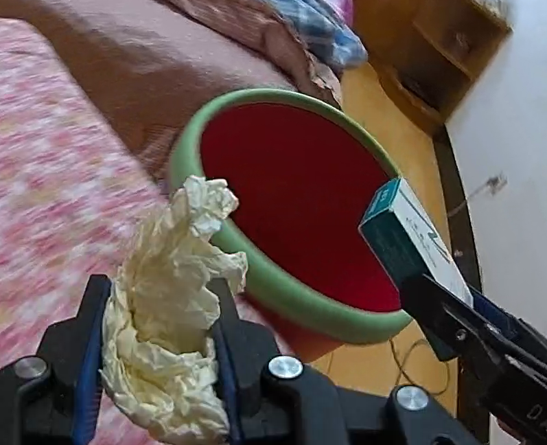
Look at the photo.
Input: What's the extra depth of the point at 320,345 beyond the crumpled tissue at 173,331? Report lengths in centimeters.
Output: 17.8 cm
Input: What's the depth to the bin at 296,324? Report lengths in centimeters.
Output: 25.3 cm
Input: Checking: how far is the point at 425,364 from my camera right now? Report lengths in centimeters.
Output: 115.9 cm
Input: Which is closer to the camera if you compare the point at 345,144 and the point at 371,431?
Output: The point at 371,431
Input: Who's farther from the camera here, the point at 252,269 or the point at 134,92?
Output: The point at 134,92
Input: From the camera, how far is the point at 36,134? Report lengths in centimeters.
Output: 25.5 cm
